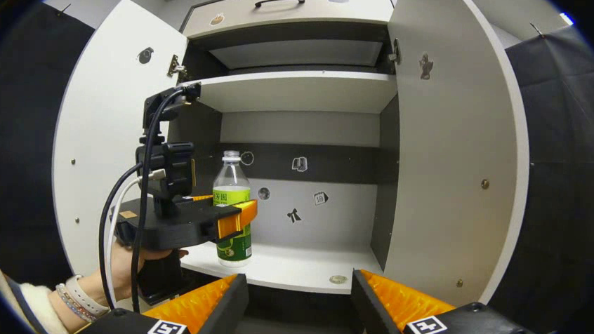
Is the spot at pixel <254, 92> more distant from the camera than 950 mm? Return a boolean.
False
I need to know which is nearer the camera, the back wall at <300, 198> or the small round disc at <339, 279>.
The small round disc is in front.
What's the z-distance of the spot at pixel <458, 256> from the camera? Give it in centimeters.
Approximately 14.8 cm.
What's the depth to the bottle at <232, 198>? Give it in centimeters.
Close to 28.5 cm.
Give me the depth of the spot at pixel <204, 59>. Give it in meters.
0.541 m from the camera.
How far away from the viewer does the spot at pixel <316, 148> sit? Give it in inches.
Close to 25.0 in.
